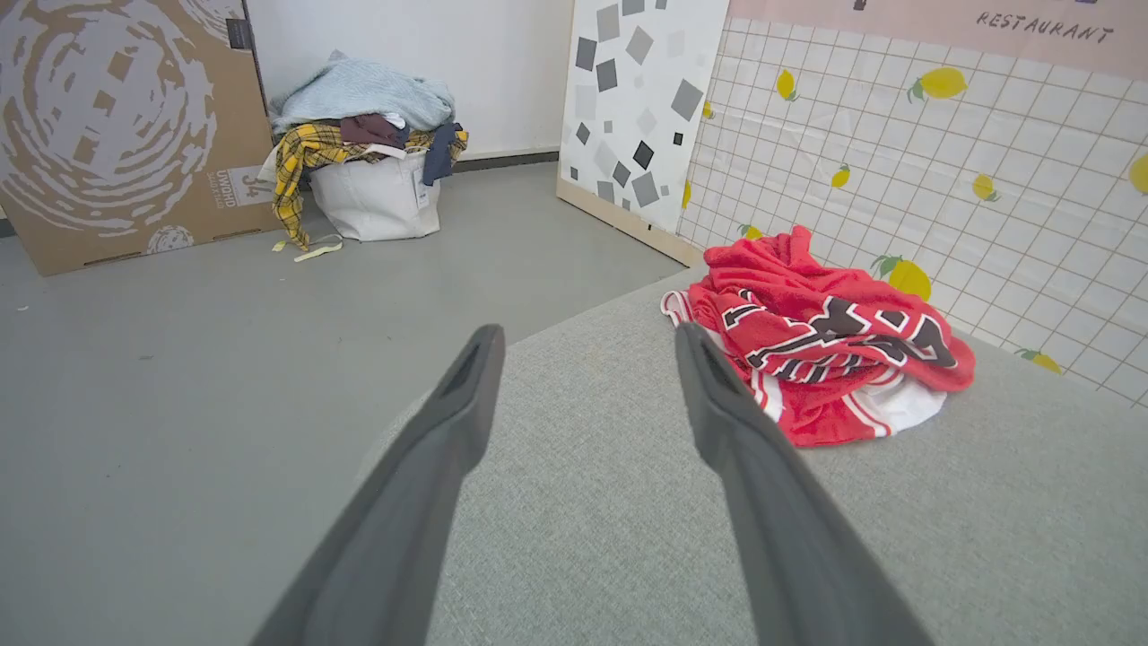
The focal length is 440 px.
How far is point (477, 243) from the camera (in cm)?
130.9
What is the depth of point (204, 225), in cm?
113.5
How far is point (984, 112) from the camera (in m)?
0.697
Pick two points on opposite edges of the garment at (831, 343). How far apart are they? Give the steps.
Real span ≈ 17.7 cm
Edge pixels: (733, 245), (912, 424)
Span in pixels = √((912 - 733)² + (424 - 245)²) = 253 px
